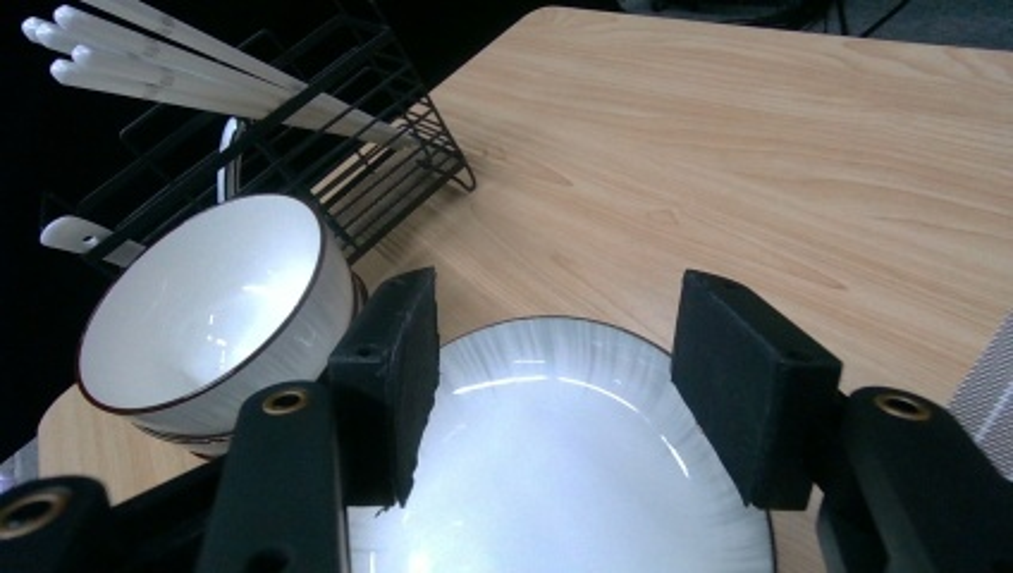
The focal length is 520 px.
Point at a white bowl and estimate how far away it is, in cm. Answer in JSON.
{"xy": [223, 316], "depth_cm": 25.7}
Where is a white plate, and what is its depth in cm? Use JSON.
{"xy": [574, 483], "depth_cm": 22.0}
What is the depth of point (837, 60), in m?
0.339
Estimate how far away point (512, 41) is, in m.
0.525
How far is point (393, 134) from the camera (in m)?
0.330
